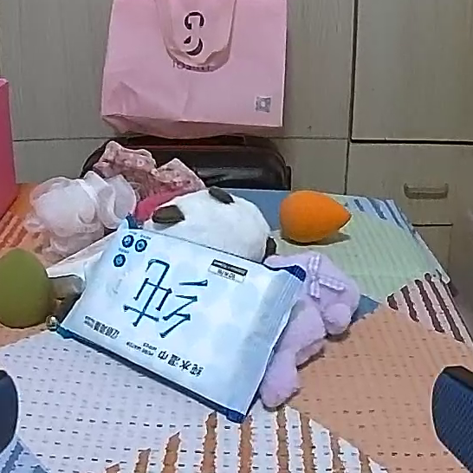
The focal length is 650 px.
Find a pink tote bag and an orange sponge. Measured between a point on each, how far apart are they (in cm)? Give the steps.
Pink tote bag: at (196, 58), depth ≈ 110.1 cm
Orange sponge: at (311, 218), depth ≈ 49.1 cm
Gap across the image ≈ 30.9 cm
Depth gap = 110.1 − 49.1 = 61.0 cm
Total distance = √(gap across the image² + depth gap²) = √(30.9² + 61.0²) = 68.4 cm
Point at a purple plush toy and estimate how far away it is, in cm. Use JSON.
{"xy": [326, 304], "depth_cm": 37.7}
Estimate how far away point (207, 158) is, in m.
1.104
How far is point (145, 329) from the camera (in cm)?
35.0
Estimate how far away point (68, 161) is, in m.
1.299
